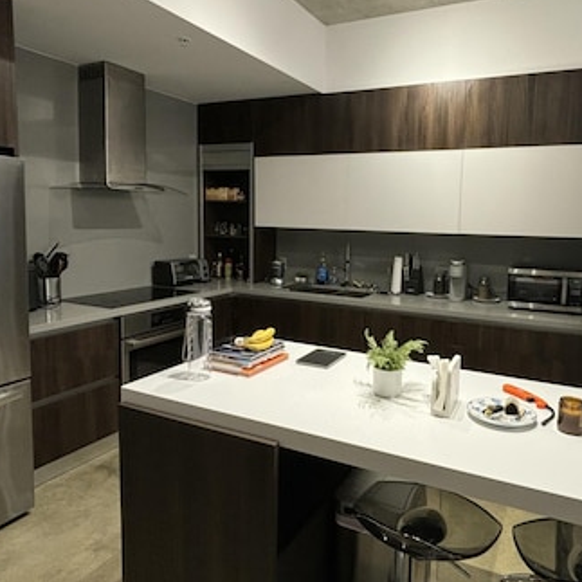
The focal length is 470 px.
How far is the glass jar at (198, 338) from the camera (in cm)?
170.5
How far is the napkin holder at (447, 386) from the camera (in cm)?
138.2
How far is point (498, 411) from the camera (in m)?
1.312
